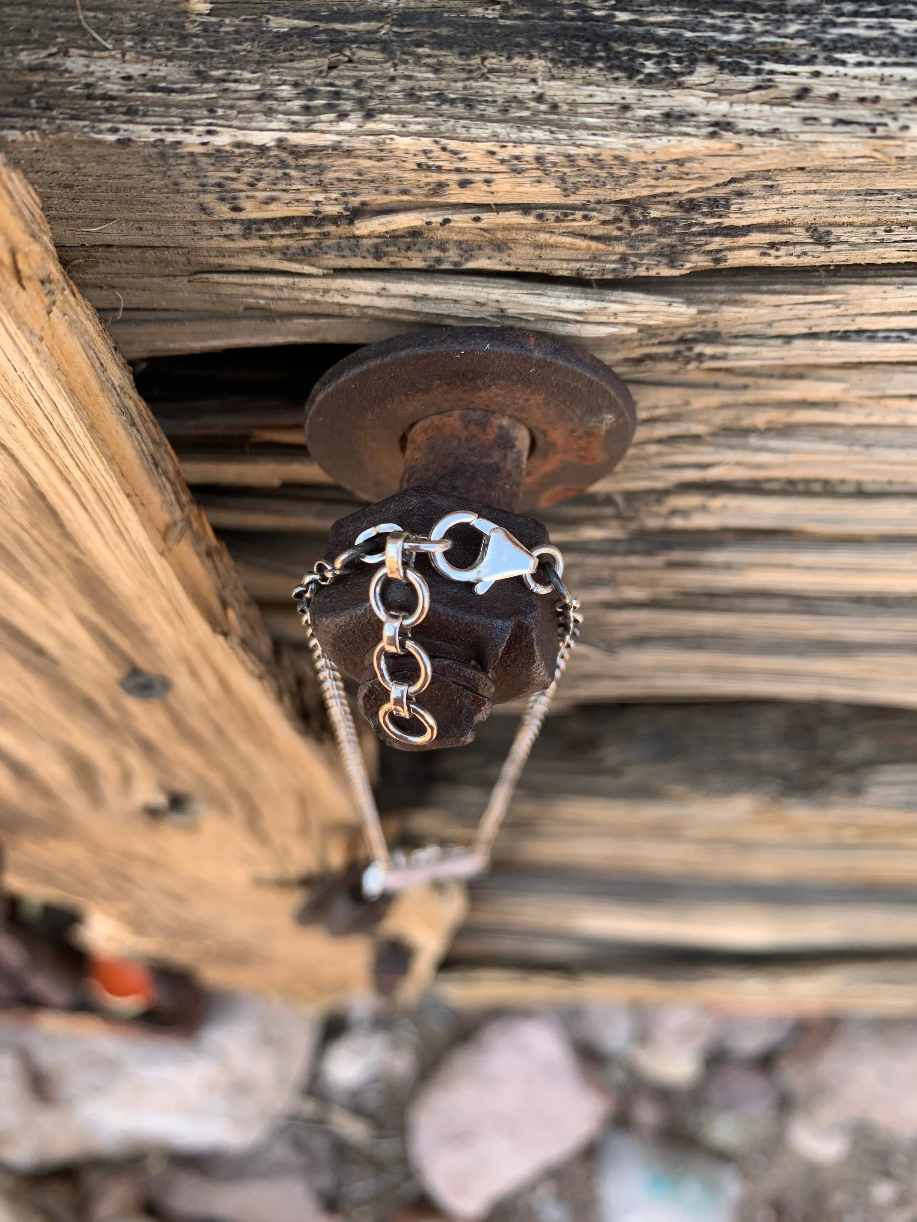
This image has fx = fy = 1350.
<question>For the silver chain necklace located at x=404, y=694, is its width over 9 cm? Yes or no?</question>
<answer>No</answer>
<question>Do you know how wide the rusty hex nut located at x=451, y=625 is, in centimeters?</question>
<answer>4.1 cm</answer>
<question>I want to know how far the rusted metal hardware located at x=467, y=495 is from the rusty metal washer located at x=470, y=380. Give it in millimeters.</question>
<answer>19 mm</answer>
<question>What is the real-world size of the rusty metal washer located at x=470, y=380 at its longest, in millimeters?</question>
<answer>56 mm</answer>
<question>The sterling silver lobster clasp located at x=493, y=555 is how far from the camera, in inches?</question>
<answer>8.3 in</answer>
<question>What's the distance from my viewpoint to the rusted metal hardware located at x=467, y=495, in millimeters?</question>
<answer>227 mm</answer>
